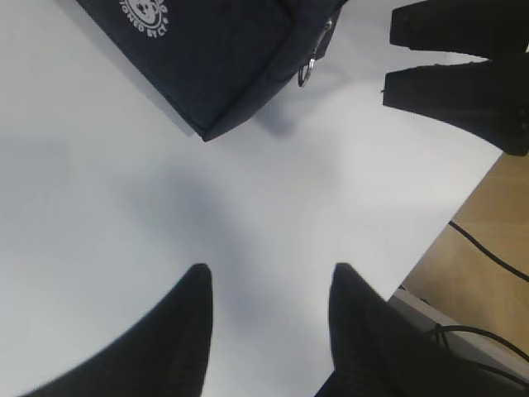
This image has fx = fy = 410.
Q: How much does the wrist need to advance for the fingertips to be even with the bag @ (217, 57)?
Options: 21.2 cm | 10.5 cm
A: 10.5 cm
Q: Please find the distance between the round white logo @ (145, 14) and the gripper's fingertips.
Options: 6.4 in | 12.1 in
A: 6.4 in
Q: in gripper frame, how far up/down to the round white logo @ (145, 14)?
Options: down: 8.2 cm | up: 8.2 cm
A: up: 8.2 cm
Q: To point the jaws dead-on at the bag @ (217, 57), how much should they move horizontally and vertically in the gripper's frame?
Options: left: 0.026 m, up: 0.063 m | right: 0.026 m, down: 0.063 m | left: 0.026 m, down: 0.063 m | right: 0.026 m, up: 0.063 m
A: left: 0.026 m, up: 0.063 m
